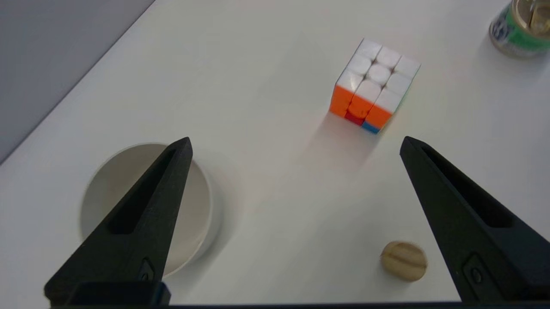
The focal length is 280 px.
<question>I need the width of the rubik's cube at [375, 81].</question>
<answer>Around 5.5 cm.</answer>
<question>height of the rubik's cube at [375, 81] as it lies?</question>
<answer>Around 5.7 cm.</answer>
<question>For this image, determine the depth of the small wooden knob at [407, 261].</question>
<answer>Around 23.4 cm.</answer>
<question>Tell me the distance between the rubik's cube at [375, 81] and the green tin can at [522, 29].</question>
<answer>Around 16.2 cm.</answer>
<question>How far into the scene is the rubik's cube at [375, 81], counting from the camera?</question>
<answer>Around 23.8 cm.</answer>
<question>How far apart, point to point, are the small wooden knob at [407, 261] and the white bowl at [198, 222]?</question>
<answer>Around 19.5 cm.</answer>
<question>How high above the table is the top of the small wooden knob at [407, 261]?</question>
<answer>Around 2.1 cm.</answer>
